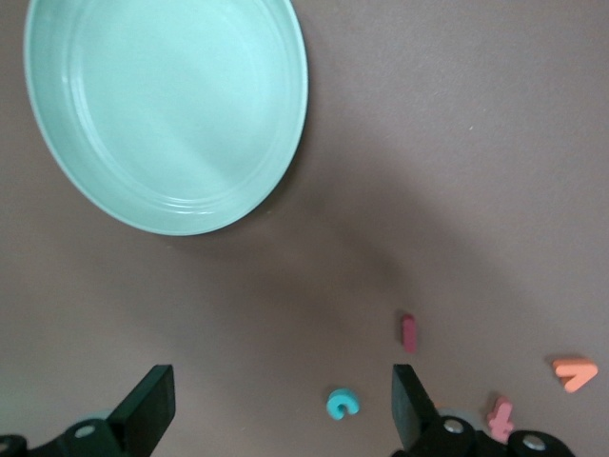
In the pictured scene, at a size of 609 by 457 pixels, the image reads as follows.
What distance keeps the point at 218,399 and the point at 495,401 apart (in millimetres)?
229

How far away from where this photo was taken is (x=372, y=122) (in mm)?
241

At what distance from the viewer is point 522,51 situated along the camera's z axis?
0.707 feet

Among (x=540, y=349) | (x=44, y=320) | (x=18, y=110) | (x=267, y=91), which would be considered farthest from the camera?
(x=44, y=320)

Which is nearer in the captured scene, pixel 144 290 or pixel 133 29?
pixel 133 29

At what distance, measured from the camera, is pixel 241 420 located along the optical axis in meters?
0.33

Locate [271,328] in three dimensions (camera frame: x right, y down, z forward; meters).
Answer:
(-0.029, 0.078, 0.298)

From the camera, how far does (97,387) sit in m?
0.35

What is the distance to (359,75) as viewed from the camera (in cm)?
23.5

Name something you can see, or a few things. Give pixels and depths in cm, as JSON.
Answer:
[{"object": "green plate", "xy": [166, 106], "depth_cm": 25.7}]

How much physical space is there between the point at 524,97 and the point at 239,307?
9.74 inches

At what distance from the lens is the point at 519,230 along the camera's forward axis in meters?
0.24

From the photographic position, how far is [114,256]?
0.31 meters

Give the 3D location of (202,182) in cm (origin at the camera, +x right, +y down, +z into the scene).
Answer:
(-7.6, -3.6, 26.6)

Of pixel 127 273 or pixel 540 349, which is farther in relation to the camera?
pixel 127 273

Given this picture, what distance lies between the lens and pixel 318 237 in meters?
0.27

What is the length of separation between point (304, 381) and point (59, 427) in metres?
0.27

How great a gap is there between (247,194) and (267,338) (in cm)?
12.3
